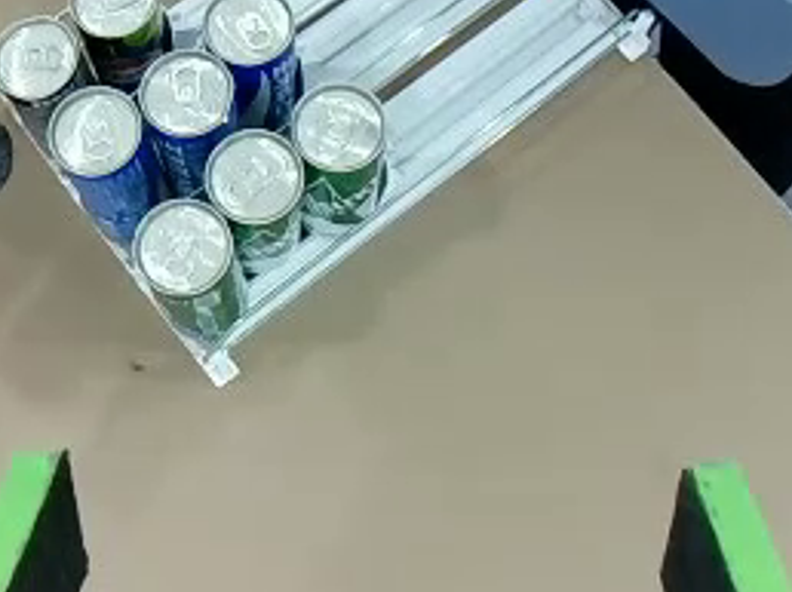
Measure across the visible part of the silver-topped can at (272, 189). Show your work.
Actual size ≈ 4.5 cm
Edges: (226, 213), (303, 174)
Size in the image = sqrt((303 - 226)^2 + (213 - 174)^2) = 86 px
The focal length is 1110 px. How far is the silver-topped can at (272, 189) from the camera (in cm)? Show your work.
Depth = focal length * actual size / size in the image = 1110 * 4.5 / 86 = 58.1 cm
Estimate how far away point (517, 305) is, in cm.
70.3
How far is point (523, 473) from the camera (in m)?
0.669
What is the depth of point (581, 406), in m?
0.683
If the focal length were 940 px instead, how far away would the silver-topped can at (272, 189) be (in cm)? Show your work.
Depth = focal length * actual size / size in the image = 940 * 4.5 / 86 = 49.2 cm
